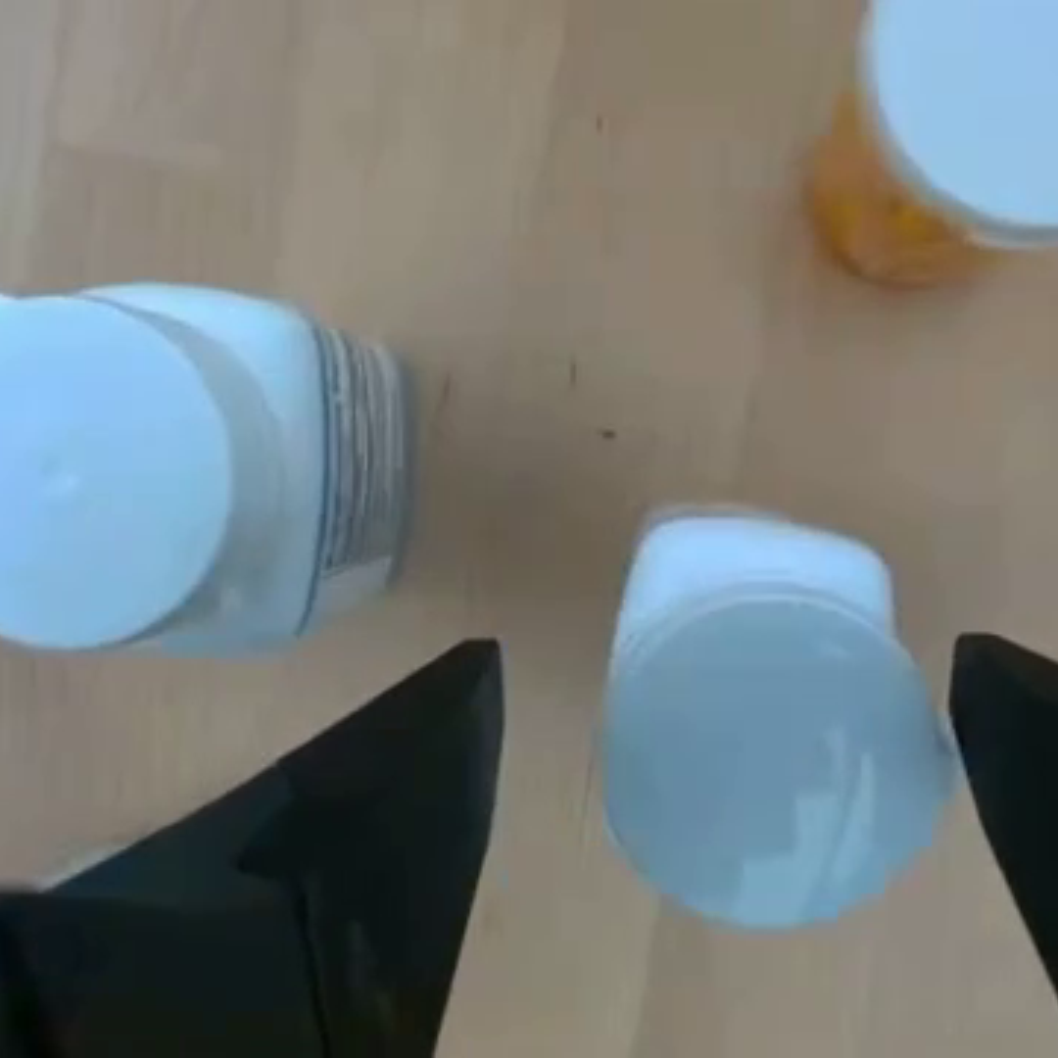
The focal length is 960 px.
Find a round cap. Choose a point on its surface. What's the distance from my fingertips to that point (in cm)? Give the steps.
Where the fingertips would meet: at (740, 693), depth ≈ 10.9 cm
Round cap: at (57, 439), depth ≈ 10.2 cm
Ahead = object depth − fingertip depth = 10.2 − 10.9 = -0.7 cm
Right of the fingertips ≈ -7.4 cm
Down from the fingertips ≈ -2.8 cm
Total distance = √(ahead² + right² + down²) = √((-0.7)² + (-7.4)² + (-2.8)²) = 7.9 cm
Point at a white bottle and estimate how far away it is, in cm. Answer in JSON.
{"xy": [151, 436], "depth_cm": 10.2}
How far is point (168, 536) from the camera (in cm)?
10.3
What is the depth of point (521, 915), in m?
0.192
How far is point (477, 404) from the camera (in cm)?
18.5
